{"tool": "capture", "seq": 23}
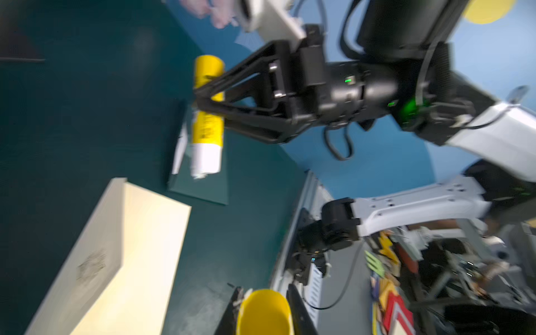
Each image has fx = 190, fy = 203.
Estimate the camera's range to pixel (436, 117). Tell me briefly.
Approximately 18.4 cm.
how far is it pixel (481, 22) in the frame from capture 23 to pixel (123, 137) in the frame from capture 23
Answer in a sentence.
It comes to 68.9 cm.
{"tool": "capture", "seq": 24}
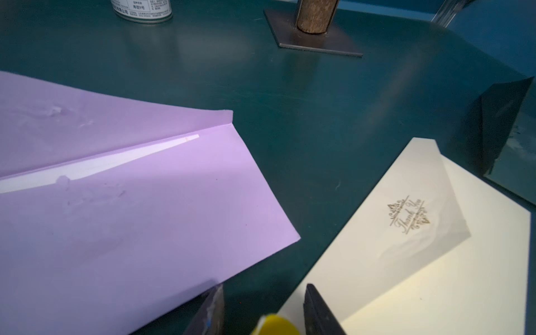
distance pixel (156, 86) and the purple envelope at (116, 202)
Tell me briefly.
Around 11.1 cm, point to point.
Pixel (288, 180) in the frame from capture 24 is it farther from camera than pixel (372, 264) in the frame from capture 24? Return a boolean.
True
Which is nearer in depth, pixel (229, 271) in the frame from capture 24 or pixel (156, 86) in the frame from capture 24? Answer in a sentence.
That's pixel (229, 271) in the frame from capture 24.
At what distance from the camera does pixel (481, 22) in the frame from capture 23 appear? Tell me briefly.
37.3 cm, roughly.
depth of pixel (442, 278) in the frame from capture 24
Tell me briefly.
About 11.9 cm.
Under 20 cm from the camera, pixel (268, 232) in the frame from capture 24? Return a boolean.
True
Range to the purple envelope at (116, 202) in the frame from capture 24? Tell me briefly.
Roughly 11.1 cm.
